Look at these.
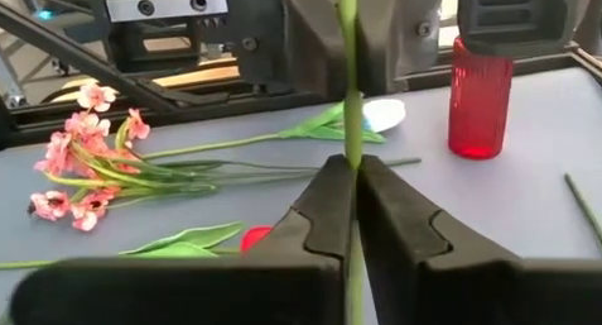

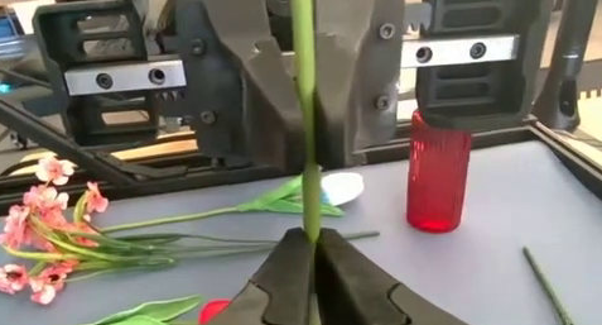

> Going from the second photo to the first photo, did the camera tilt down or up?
Down
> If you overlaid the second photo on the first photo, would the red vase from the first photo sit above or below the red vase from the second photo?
Above
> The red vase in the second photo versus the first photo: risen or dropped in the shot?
Dropped
